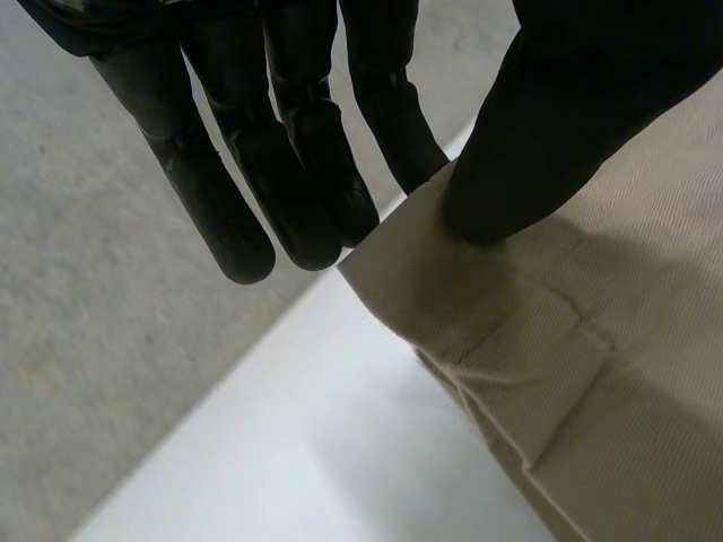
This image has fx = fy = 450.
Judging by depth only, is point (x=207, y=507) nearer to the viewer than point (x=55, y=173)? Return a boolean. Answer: True
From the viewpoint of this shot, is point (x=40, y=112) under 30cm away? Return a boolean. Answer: False
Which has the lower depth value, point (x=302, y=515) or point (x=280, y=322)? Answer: point (x=302, y=515)
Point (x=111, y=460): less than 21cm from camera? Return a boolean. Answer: False
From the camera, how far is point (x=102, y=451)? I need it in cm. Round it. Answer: 50
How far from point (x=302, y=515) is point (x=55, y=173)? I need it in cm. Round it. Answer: 42
